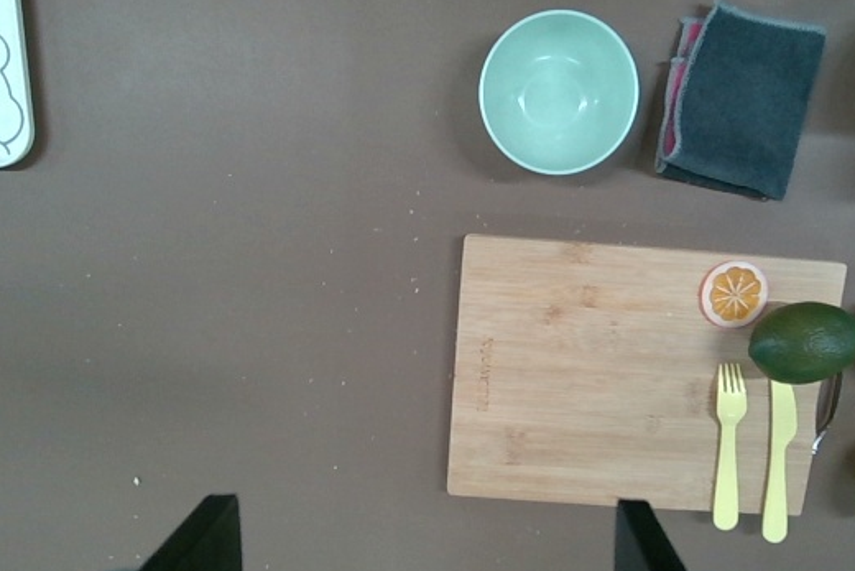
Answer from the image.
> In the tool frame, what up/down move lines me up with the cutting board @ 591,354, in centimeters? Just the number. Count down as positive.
4.8
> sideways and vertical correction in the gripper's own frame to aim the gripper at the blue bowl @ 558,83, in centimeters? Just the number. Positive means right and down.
[8.1, -17.9]
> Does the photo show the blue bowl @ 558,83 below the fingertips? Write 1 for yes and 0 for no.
0
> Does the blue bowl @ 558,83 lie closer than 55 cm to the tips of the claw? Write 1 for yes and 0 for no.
1
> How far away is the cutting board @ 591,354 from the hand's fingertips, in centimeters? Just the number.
40.6
